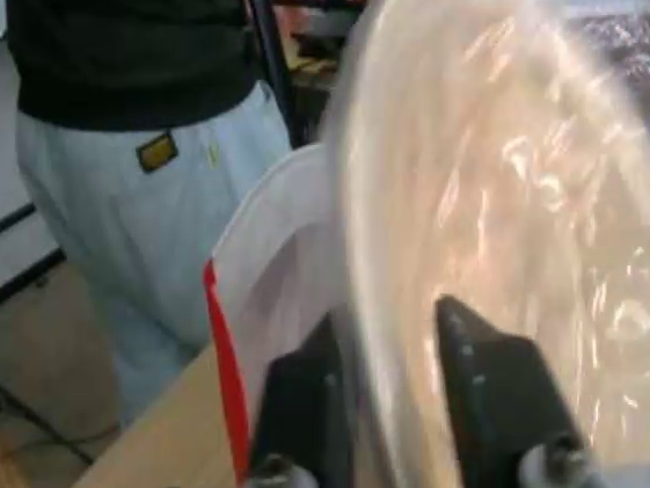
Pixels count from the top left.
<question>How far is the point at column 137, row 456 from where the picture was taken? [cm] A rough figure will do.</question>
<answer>55 cm.</answer>
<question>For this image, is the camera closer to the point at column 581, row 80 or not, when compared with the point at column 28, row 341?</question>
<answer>Yes.</answer>
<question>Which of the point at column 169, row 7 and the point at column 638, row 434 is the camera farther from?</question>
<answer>The point at column 169, row 7.</answer>
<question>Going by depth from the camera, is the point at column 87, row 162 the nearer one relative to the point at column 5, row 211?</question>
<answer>Yes.</answer>
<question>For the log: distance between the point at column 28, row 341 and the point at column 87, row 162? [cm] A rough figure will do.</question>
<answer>162 cm.</answer>
